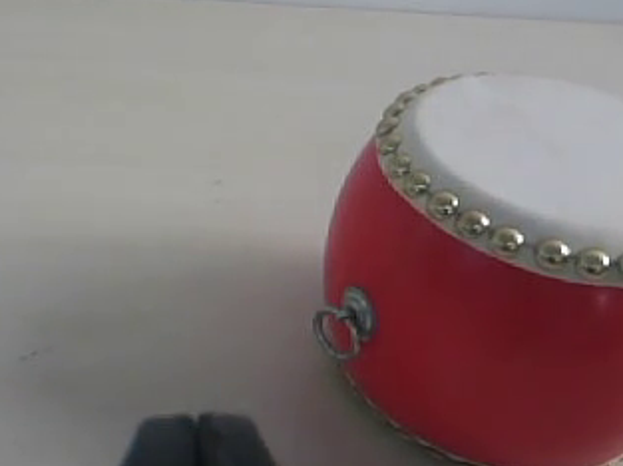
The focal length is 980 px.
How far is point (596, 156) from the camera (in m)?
0.322
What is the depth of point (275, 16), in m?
0.661
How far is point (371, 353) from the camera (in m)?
0.333
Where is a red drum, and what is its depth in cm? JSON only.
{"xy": [536, 245], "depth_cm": 28.8}
